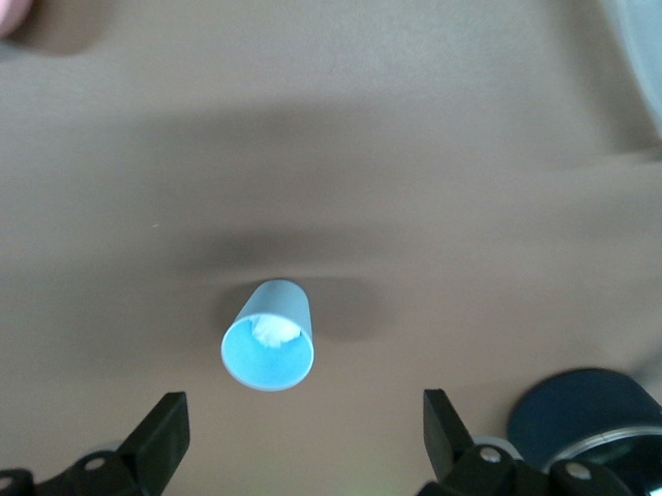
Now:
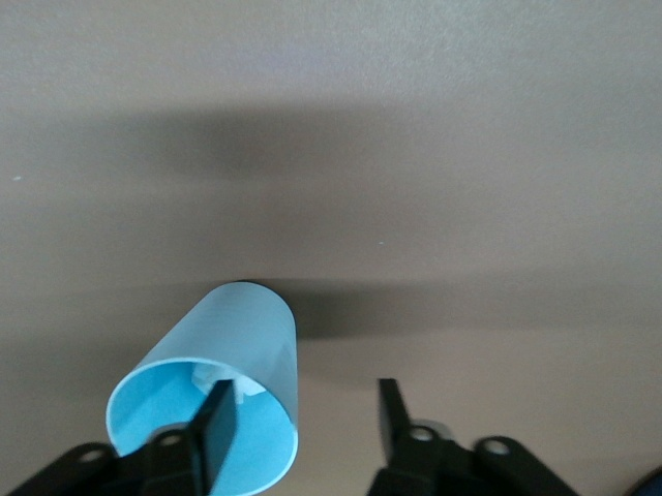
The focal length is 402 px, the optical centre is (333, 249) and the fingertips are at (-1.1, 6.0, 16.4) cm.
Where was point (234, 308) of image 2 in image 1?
[277, 293]
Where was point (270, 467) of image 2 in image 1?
[299, 369]
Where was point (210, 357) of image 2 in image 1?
[275, 312]
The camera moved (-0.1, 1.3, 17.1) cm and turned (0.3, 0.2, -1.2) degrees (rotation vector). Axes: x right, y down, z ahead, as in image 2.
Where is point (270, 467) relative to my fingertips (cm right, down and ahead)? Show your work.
Match in image 1: (299, 369)
Lens distortion: small
With the camera's turn undone = (299, 369) rotated by (-0.3, -0.2, 1.2) degrees = (295, 371)
Parallax in y = 371 - 467 = -96 px
Pixels from centre = 371 - 249 = 122 px
Depth = (focal length * move down - pixels from centre * move ahead) / parallax = (402 * 1.3 - 122 * 17.1) / (-96) = (522.6 - 2086.2) / (-96) = -1563.6 / (-96) = 16.3 cm
Right of the camera = (x - centre x) * depth / focal length = (270 - 333) * 16.3 / 402 = -2.6 cm
Down from the camera = (y - centre y) * depth / focal length = (467 - 249) * 16.3 / 402 = 8.8 cm
Offset = (right, down, depth) - fingertips = (-2.6, 8.8, 16.3) - (-1.1, 6.0, 16.4) = (-1.5, 2.8, -0.1) cm
If I closed now, would that point be between the fingertips? no
